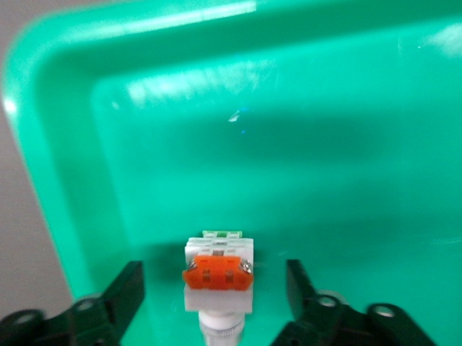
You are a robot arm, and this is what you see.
Would you say the green tray near (296, 124) is left or right of the gripper?

Right, as far as I can tell.

how far up or down should you move the gripper, in its own frame, to line up on the green tray near (296, 124) (centimeters)?

Should be 9.1 centimetres up.

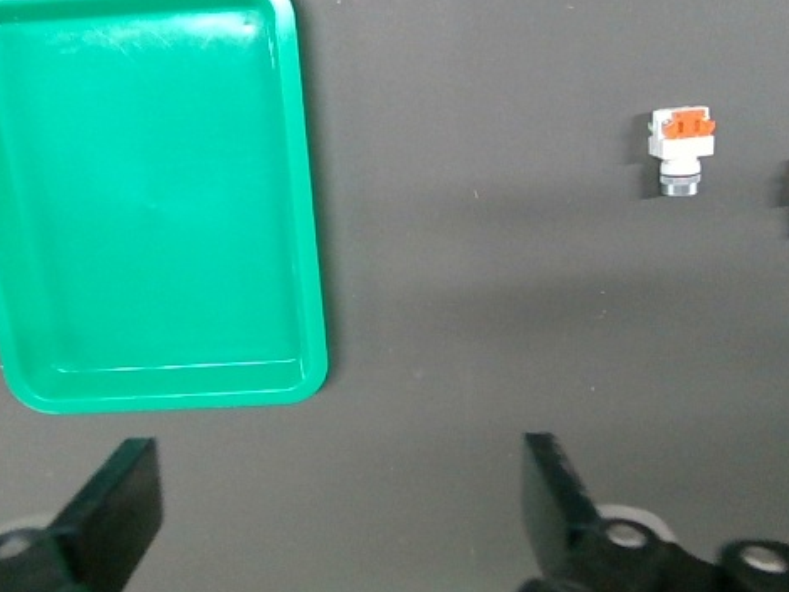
Would you say the green tray near (123, 111) is left or right of the gripper?

Left, as far as I can tell.

how far up or down should you move the gripper, in its own frame, to line up on the green tray near (123, 111) (centimeters)?

Should be 12.7 centimetres up.

